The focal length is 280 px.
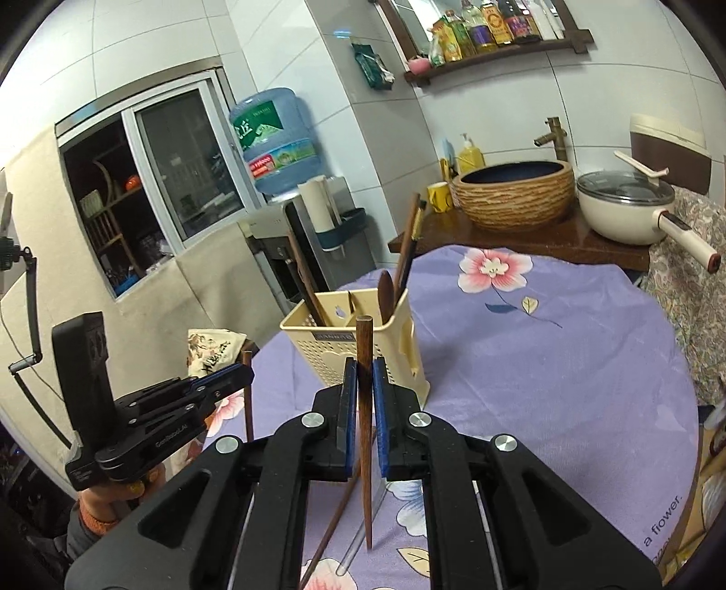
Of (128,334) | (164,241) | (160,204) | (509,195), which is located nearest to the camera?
(509,195)

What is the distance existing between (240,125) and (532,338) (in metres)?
1.018

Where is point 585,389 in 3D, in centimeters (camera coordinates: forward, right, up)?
(23.6, 26.2, -11.4)

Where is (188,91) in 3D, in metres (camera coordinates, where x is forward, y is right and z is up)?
(0.785, -0.743, 0.859)

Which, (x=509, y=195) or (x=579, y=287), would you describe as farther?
(x=509, y=195)

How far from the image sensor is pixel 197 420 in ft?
0.458

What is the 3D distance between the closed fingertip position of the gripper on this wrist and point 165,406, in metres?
0.144

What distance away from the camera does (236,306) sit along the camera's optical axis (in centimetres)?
108.0

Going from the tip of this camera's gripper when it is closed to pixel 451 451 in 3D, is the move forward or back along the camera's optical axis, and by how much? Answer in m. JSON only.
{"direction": "back", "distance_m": 0.066}

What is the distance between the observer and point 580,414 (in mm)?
216

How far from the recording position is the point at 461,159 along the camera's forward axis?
939mm

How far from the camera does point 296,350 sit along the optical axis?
0.532 metres

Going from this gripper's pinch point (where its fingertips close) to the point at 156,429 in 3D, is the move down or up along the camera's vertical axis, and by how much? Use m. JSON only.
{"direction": "down", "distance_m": 0.041}

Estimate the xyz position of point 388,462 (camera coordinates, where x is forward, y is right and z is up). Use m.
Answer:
(0.064, 0.007, -0.045)

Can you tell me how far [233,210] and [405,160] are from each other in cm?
73.8

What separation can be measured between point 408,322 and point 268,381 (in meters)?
0.319

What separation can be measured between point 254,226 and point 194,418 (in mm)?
993

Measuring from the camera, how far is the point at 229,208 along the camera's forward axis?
3.489 ft

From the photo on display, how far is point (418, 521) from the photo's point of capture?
0.660 ft

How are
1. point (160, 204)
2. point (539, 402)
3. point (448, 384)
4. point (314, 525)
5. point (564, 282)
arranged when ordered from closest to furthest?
point (314, 525)
point (539, 402)
point (448, 384)
point (564, 282)
point (160, 204)

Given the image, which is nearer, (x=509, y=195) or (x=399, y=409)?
(x=399, y=409)

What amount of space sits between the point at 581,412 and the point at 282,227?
902 mm

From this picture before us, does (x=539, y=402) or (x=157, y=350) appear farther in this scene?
(x=157, y=350)

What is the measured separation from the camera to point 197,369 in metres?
0.613

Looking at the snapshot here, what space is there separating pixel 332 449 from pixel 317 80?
1049 millimetres

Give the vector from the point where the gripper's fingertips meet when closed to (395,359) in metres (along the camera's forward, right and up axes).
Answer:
(0.143, 0.032, -0.030)

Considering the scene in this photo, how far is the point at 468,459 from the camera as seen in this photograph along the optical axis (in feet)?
0.211
